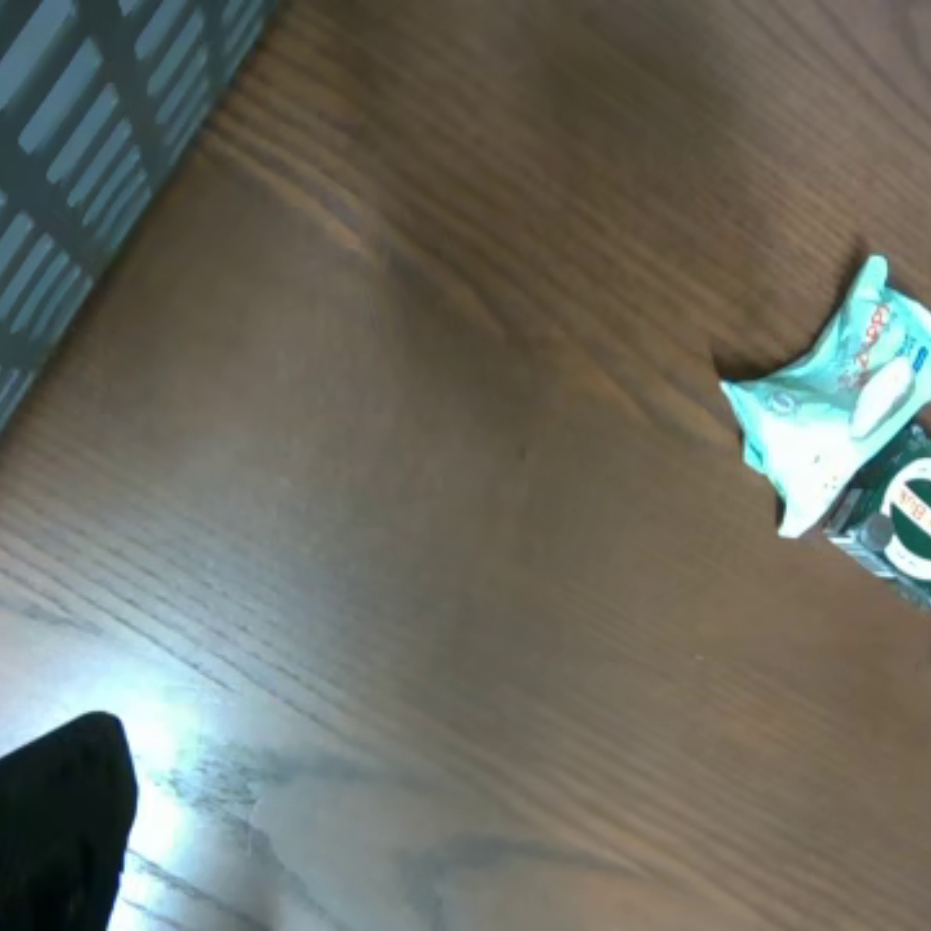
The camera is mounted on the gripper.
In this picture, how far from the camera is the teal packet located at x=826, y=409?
363 mm.
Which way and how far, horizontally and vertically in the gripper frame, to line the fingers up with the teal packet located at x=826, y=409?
Right 127 mm, down 65 mm.
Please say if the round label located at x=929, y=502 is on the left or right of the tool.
Right.
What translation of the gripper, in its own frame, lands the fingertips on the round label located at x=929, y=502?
Right 182 mm, down 110 mm, forward 266 mm.
